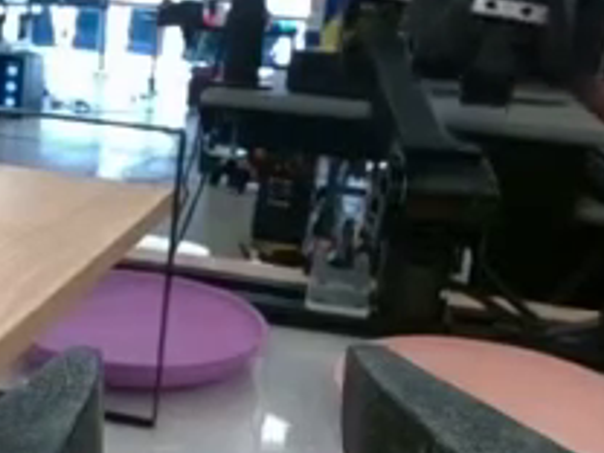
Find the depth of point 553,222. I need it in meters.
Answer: 1.093 meters from the camera.
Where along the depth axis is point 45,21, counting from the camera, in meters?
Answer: About 4.521 meters from the camera.
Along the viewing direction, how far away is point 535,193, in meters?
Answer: I'd say 1.088 meters.
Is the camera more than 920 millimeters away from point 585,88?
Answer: no
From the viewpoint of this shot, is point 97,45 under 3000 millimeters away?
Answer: no
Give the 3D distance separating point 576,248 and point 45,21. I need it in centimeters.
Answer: Somewhere around 390.6 centimeters.
